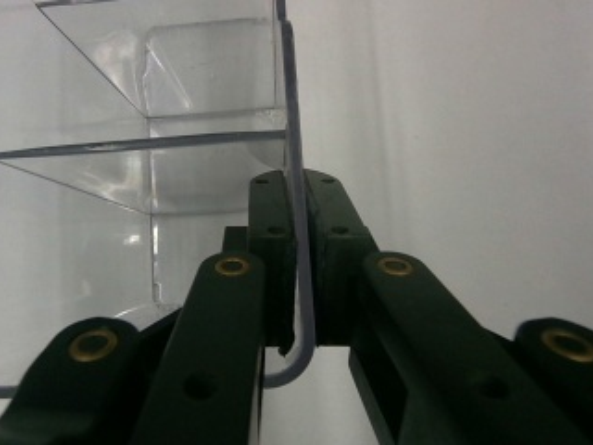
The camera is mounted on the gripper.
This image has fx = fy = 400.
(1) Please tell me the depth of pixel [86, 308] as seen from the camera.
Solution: about 5.9 in
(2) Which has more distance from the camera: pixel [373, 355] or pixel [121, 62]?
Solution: pixel [121, 62]
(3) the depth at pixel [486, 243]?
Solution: about 6.7 in
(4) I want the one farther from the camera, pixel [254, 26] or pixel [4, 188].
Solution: pixel [254, 26]
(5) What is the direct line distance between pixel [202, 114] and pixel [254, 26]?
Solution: about 1.8 in
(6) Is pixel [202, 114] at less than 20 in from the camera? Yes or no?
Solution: yes
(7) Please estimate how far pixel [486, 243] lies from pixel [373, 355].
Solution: about 4.6 in
